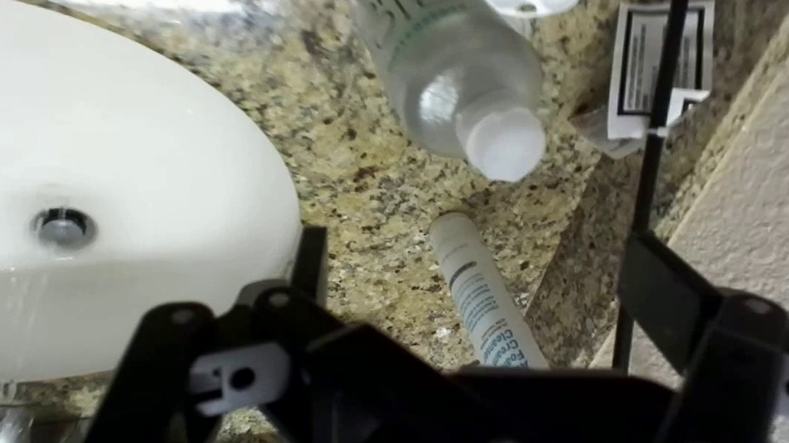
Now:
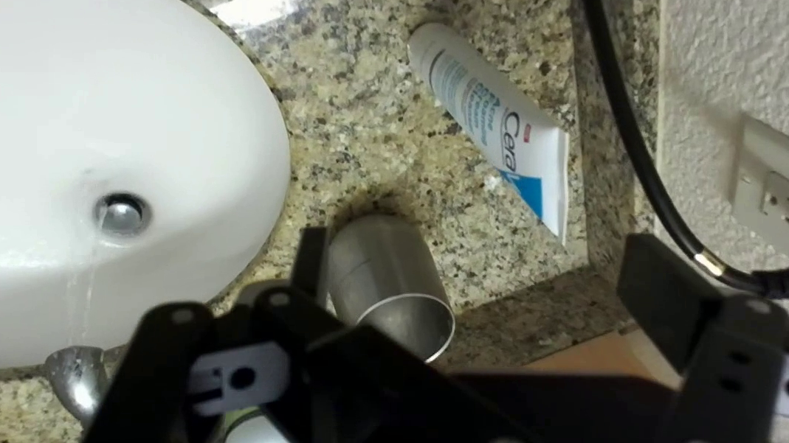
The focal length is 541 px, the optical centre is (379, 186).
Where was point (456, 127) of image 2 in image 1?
[437, 288]
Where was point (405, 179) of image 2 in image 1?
[375, 314]
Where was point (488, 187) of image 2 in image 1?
[437, 335]
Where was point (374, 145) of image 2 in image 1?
[365, 284]
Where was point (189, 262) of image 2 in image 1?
hidden
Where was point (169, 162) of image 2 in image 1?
[176, 250]
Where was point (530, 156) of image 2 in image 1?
hidden
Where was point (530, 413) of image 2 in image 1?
on the gripper
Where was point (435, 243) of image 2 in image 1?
hidden
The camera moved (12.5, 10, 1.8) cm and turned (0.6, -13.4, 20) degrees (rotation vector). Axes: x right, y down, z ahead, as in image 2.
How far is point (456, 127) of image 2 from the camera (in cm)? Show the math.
Same point in image 1: (437, 288)
Lens distortion: small
Without the rotation = (437, 288) rotated by (-0.6, 13.4, -20) degrees = (604, 250)
Parallax in x = 604 - 456 = 148 px
Pixels from centre = 604 - 379 = 225 px
Depth = (focal length · move right - pixels from centre · move ahead) / parallax = (541 · 12.5 - 225 · 1.8) / 148 = (6762.5 - 405) / 148 = 6357.5 / 148 = 43.0 cm
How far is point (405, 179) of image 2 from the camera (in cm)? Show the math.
Same point in image 1: (375, 314)
Lens distortion: small
Without the rotation = (375, 314) rotated by (-0.6, 13.4, -20) degrees = (549, 295)
Parallax in x = 549 - 405 = 144 px
Pixels from centre = 549 - 379 = 170 px
Depth = (focal length · move right - pixels from centre · move ahead) / parallax = (541 · 12.5 - 170 · 1.8) / 144 = (6762.5 - 306) / 144 = 6456.5 / 144 = 44.8 cm
